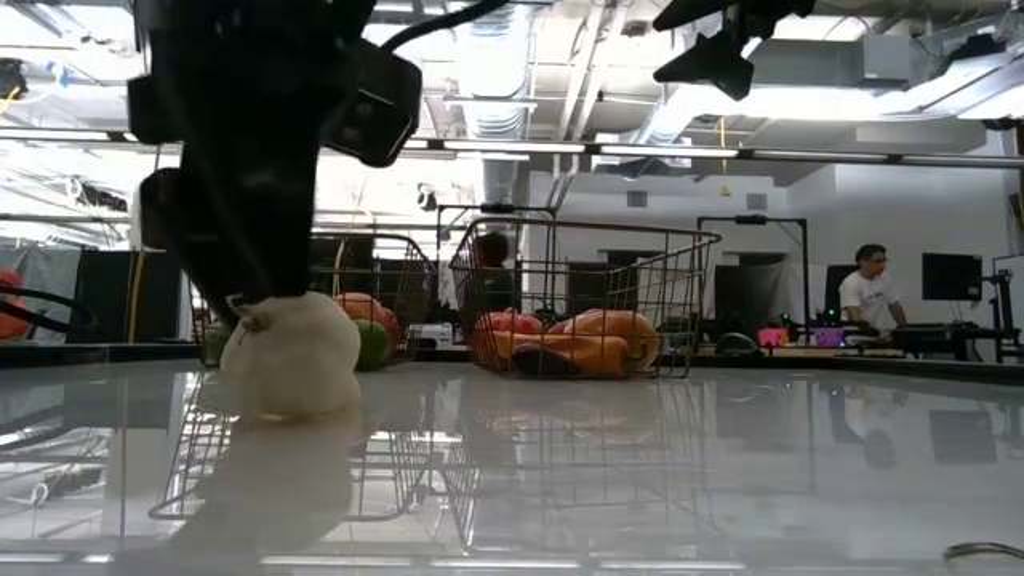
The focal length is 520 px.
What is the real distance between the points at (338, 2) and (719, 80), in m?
0.418
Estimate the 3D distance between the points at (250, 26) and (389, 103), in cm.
8.0
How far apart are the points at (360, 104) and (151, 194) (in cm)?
10.4
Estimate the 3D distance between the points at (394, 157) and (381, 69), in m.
0.044
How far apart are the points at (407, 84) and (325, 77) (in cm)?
7.6
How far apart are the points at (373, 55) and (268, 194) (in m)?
0.105
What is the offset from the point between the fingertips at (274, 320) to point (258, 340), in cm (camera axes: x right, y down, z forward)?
-1.6, 0.9, 2.1
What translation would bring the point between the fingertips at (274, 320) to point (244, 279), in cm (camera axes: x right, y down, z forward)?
-2.6, -1.6, 2.9
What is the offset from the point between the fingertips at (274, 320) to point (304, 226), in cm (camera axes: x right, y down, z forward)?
1.9, -3.3, -2.0
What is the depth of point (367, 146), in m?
0.262
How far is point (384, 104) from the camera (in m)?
0.238
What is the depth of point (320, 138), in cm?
17.9
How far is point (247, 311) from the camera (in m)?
0.216
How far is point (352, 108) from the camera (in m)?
0.239
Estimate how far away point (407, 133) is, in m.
0.253
